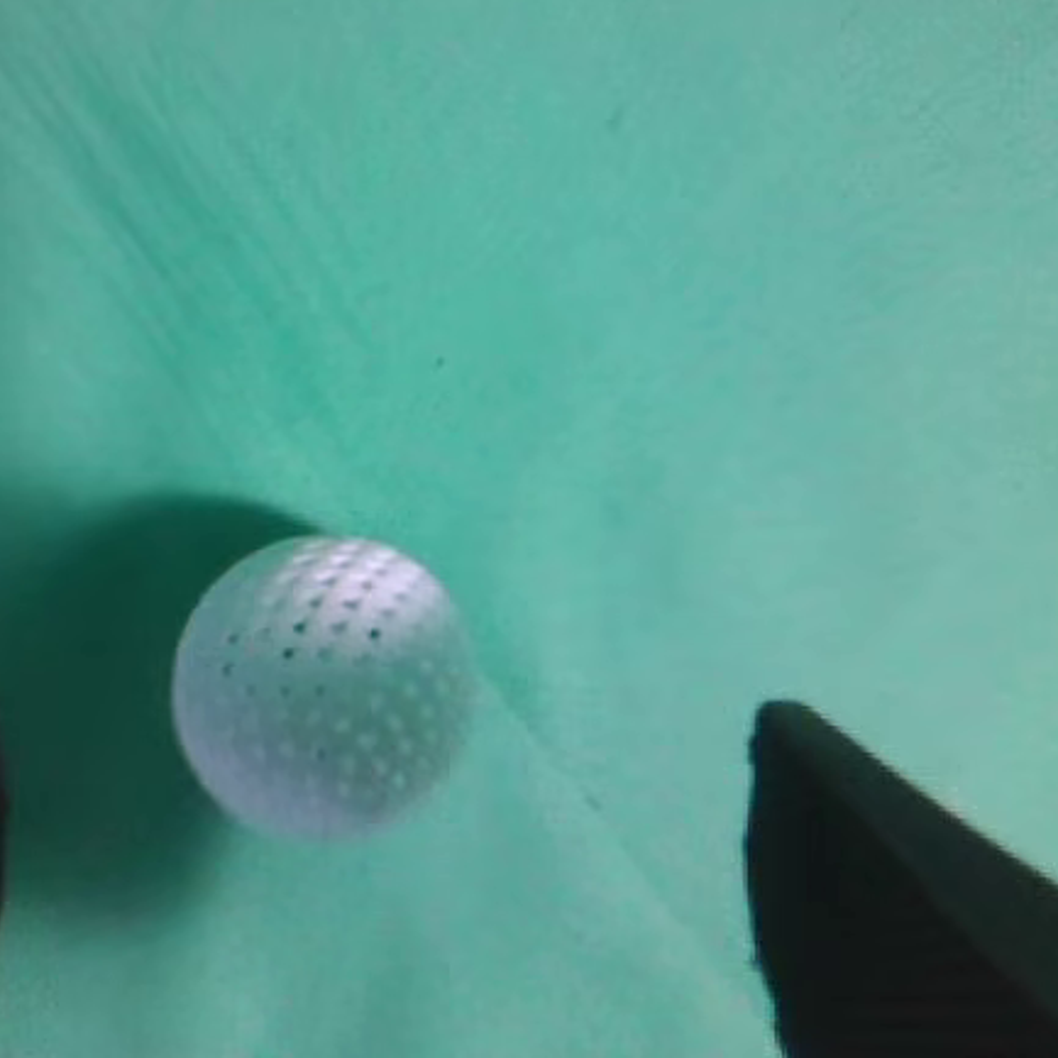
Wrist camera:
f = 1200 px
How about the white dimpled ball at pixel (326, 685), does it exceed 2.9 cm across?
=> yes
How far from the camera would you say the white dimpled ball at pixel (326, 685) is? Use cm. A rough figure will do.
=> 15 cm
